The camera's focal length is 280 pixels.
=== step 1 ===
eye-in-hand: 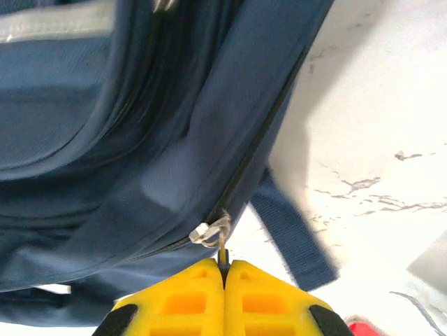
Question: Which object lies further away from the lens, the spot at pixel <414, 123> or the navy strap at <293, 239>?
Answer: the navy strap at <293, 239>

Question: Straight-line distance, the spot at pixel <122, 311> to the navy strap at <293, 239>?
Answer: approximately 11.6 cm

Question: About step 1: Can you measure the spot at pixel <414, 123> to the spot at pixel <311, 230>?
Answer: approximately 7.5 cm

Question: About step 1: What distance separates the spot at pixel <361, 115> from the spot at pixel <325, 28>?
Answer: approximately 5.1 cm

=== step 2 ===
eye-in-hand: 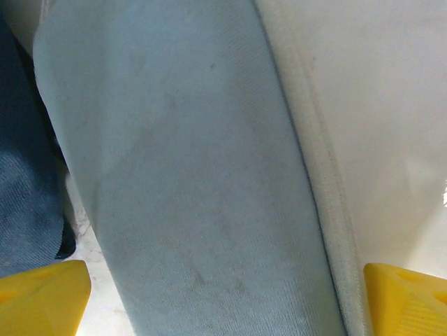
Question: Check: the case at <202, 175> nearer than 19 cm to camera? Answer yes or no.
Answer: yes

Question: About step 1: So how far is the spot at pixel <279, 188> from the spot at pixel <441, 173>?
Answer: approximately 7.8 cm

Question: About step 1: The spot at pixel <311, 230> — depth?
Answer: approximately 15.5 cm

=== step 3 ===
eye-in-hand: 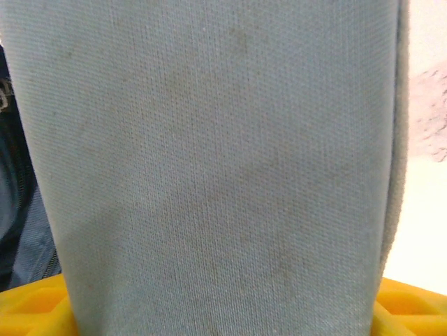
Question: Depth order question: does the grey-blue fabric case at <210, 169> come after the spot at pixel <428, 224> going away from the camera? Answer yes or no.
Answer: no

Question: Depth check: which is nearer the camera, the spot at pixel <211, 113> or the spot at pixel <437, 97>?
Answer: the spot at pixel <211, 113>

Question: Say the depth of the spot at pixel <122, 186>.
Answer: approximately 5.6 cm

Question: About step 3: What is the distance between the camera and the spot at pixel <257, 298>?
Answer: approximately 5.8 cm

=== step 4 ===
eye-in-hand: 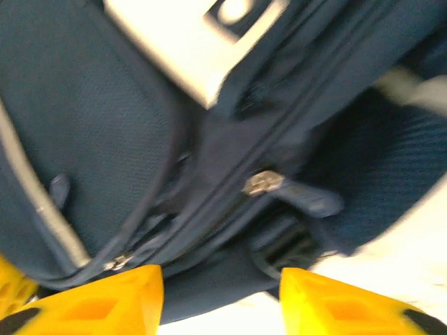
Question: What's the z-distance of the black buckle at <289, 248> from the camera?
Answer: approximately 14.3 cm

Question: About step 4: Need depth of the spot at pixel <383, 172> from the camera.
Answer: approximately 12.7 cm

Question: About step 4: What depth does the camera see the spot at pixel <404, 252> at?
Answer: approximately 18.2 cm

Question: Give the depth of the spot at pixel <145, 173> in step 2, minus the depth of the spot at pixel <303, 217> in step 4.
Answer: -5.3 cm

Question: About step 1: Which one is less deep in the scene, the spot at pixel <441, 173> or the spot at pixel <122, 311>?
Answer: the spot at pixel <122, 311>

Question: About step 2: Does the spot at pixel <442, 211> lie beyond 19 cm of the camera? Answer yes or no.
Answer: no

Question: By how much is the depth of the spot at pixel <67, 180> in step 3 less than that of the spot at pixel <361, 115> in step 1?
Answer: 8.6 cm

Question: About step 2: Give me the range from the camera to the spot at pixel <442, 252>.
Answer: approximately 9.5 cm

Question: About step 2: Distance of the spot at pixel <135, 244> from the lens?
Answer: approximately 9.9 cm

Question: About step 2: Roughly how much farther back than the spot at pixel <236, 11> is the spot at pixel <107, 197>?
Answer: approximately 2.3 cm

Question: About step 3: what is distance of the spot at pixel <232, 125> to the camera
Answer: approximately 5.1 cm

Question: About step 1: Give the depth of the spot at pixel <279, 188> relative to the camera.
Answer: approximately 16.0 cm

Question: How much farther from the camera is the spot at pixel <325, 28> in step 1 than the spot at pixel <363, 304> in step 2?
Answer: 6.5 cm

